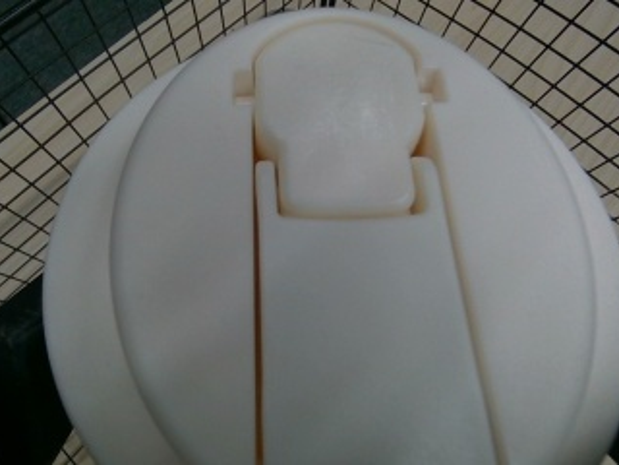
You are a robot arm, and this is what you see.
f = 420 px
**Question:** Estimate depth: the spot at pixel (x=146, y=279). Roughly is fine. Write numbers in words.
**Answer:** fifty-eight millimetres

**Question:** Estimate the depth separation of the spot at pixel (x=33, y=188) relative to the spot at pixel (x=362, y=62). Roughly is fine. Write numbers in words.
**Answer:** one hundred eighty-three millimetres

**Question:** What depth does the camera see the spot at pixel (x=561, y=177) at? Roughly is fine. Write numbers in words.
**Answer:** seventy millimetres

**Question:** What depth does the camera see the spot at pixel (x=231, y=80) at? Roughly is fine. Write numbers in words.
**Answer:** seventy-four millimetres

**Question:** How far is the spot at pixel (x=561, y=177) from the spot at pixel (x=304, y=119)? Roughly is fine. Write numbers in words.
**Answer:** forty-two millimetres

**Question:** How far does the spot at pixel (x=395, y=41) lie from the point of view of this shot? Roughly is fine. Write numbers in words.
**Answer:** eighty-one millimetres

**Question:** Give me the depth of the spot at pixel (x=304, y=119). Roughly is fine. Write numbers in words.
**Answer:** seventy millimetres

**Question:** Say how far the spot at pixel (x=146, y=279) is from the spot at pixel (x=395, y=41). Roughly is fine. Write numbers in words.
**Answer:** sixty-two millimetres

